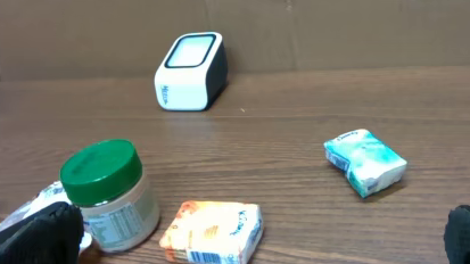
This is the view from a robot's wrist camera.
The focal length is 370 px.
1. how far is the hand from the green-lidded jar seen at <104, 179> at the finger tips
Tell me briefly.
Estimated at 25.4 cm.
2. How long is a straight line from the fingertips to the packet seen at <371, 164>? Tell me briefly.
My estimate: 27.1 cm.
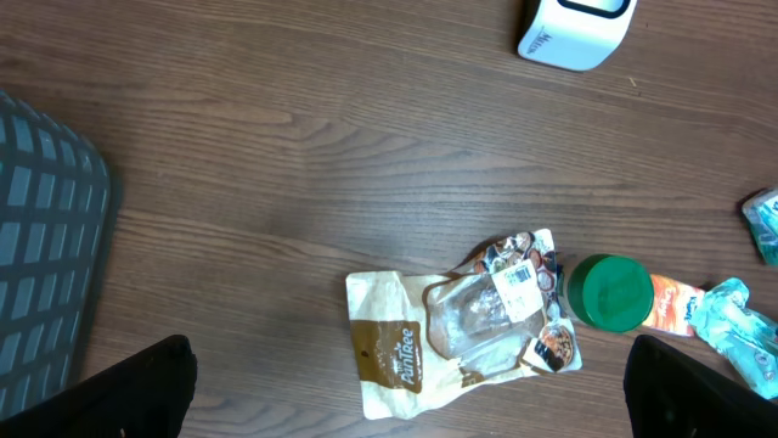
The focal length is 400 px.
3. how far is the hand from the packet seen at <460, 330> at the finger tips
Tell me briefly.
Estimated at 30.3 cm.
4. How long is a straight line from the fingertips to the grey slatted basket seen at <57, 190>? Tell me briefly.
My estimate: 29.8 cm.
